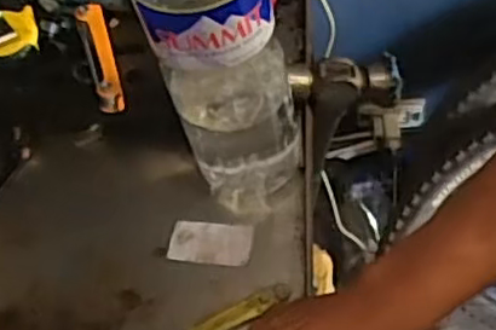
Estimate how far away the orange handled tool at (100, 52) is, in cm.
66.9
